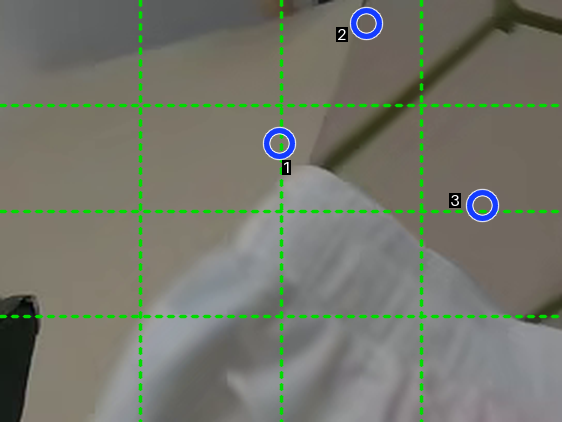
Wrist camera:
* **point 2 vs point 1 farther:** point 2
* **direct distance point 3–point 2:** 31.8 cm
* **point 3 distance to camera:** 46.2 cm
